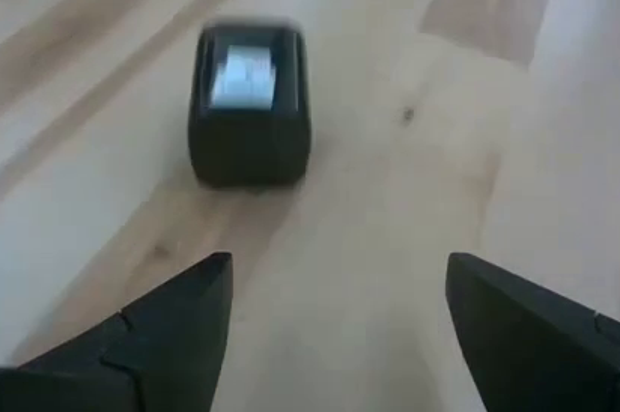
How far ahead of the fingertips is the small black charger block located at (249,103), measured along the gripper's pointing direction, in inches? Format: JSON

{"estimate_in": 1.0}

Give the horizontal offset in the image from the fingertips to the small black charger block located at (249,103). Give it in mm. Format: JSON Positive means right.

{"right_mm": -22}

